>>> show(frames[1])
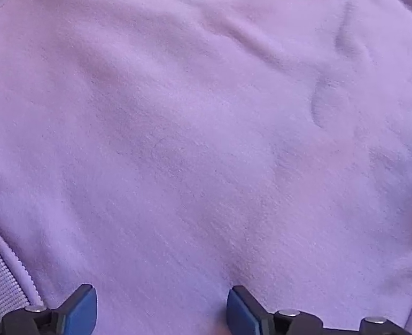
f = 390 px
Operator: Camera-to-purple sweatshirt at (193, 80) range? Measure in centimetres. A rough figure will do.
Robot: 22 cm
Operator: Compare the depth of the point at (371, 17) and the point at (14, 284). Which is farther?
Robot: the point at (371, 17)
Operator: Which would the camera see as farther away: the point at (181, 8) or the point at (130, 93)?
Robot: the point at (181, 8)
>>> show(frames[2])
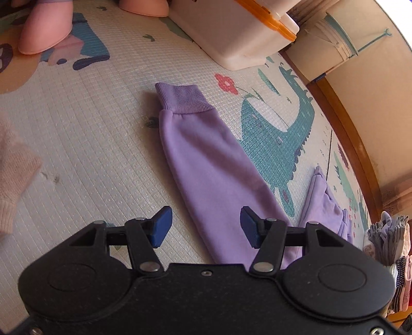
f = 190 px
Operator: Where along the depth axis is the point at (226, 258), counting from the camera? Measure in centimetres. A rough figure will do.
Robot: 20 cm
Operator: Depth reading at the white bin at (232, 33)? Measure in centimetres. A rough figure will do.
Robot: 33 cm
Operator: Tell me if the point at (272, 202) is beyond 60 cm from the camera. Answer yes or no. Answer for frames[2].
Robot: no
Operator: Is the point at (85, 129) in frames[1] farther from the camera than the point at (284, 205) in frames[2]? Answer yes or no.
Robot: no
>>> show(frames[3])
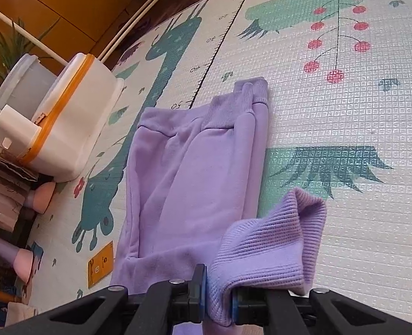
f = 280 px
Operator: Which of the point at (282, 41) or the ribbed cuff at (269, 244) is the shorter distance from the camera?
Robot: the ribbed cuff at (269, 244)
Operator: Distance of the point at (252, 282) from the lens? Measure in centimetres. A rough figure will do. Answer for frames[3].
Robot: 9 cm
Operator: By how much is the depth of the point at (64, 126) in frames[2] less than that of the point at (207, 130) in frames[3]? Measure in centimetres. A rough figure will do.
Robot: 20 cm
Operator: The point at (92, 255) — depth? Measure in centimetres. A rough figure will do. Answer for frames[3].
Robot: 47 cm
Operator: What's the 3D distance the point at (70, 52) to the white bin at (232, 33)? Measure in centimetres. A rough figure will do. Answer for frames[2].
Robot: 31 cm
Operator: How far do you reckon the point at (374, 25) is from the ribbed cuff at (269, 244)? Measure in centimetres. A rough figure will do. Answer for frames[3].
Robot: 38 cm
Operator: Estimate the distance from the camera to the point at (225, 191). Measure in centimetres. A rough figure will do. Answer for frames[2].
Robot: 24 cm
